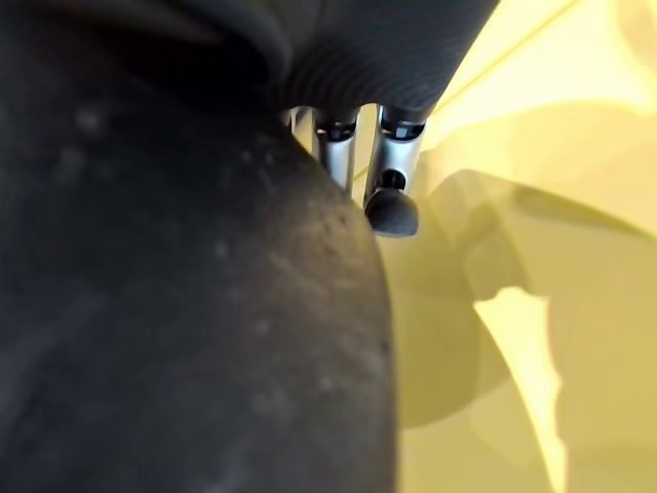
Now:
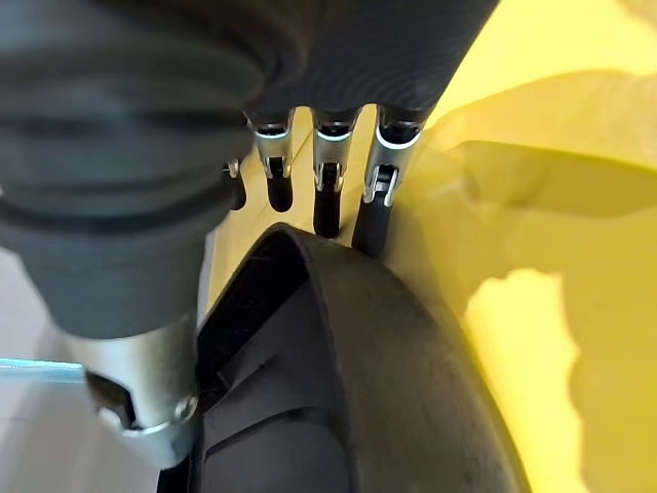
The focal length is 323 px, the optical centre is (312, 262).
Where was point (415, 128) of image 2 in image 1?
on the gripper
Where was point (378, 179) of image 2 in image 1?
on the gripper
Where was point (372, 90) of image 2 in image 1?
on the gripper
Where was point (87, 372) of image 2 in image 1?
on the gripper
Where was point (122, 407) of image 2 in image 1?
on the gripper
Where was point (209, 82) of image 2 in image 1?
on the gripper
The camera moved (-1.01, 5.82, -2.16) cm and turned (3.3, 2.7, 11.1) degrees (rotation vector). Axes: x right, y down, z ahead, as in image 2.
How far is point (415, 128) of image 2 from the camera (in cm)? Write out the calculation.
Same point in image 1: it moves with the camera, so can't triangulate
Depth by eye ≈ 9.1 cm
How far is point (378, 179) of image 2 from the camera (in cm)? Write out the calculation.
Same point in image 1: it moves with the camera, so can't triangulate
Depth by eye ≈ 11.4 cm
